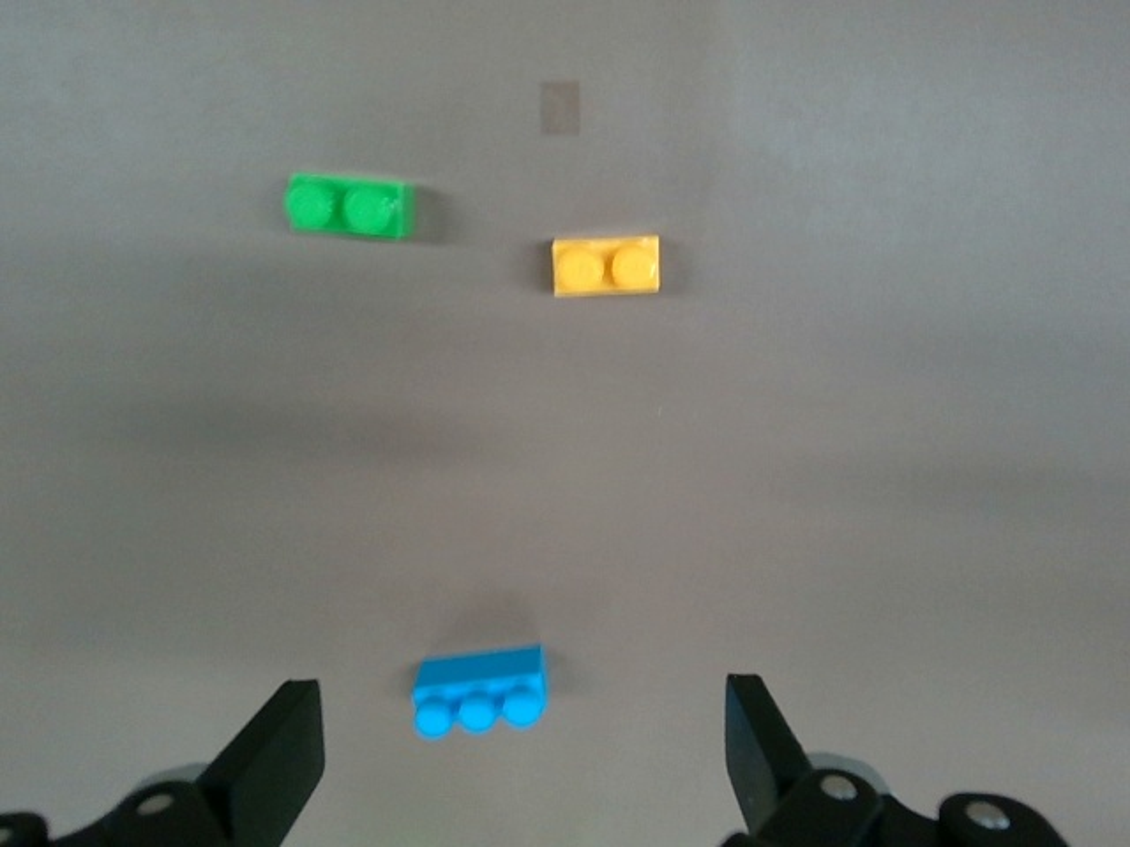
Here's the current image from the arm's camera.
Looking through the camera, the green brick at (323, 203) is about 38cm away.
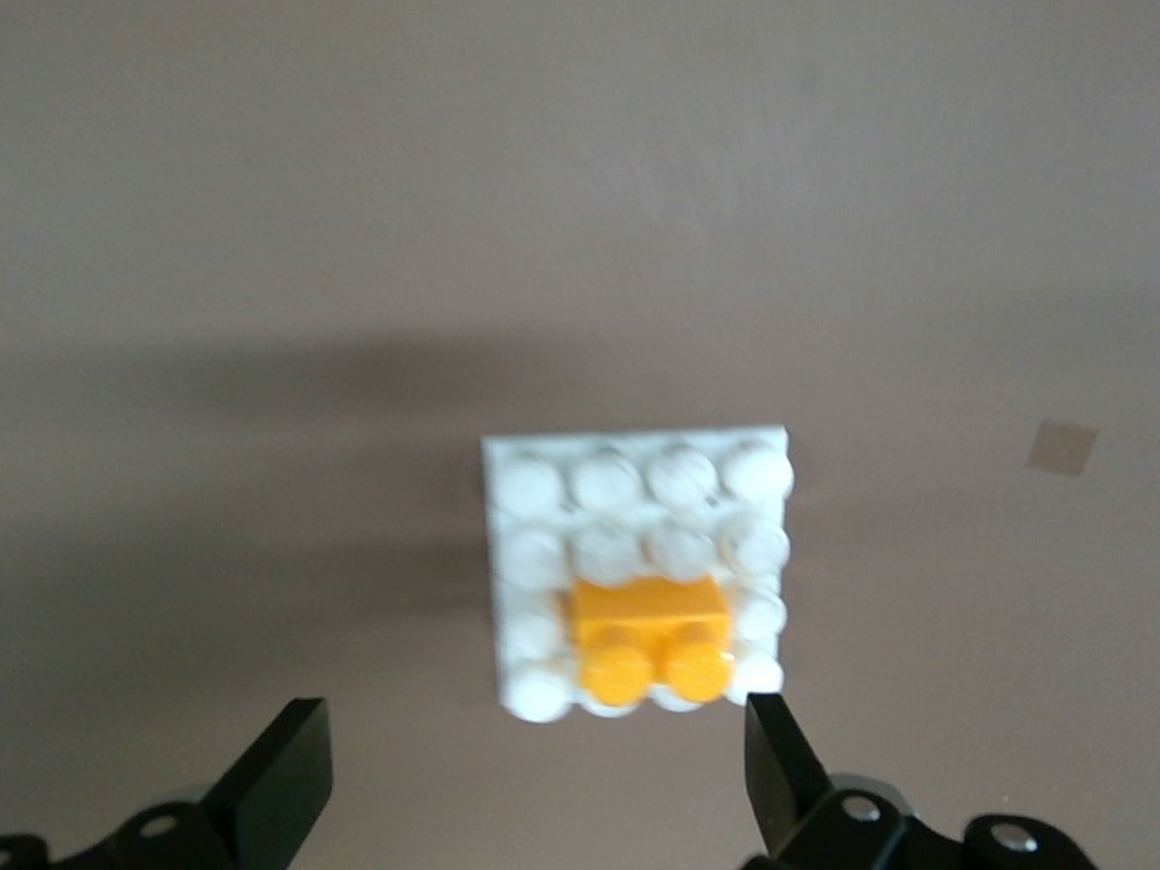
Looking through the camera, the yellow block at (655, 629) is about 27cm away.
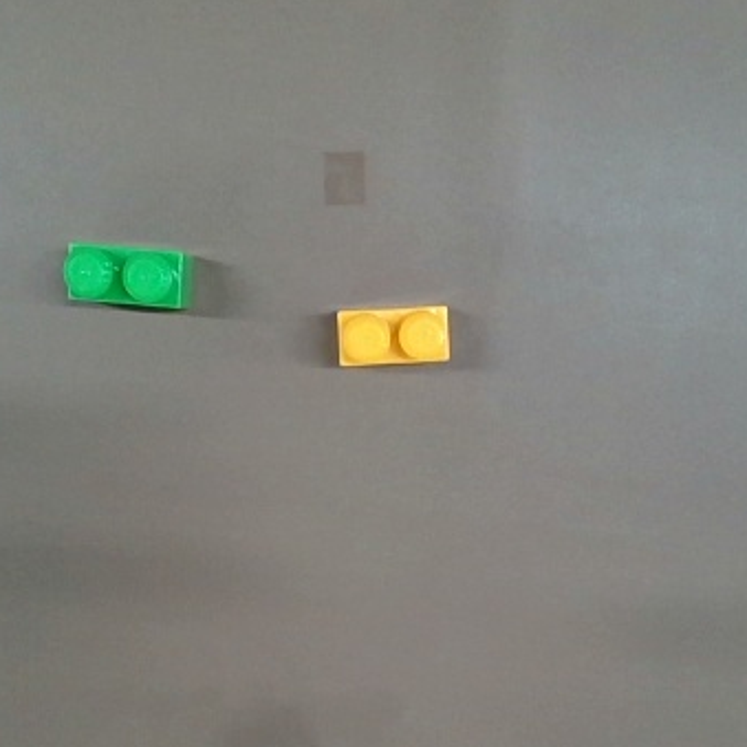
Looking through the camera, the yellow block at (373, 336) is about 48cm away.
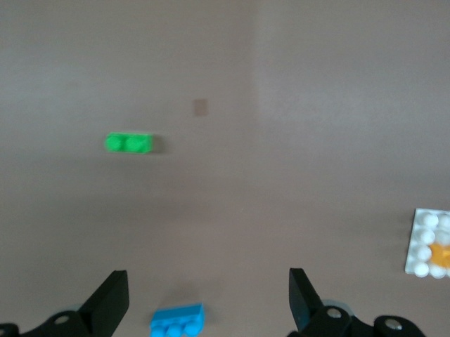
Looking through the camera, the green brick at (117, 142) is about 45cm away.
